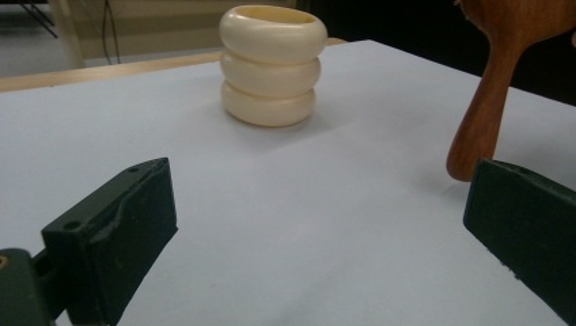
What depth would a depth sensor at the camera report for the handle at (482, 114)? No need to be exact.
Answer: 218 millimetres.
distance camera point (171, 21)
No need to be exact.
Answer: 1396 millimetres.
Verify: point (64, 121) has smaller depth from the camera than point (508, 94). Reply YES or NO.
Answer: YES.
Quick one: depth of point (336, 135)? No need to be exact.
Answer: 314 millimetres.
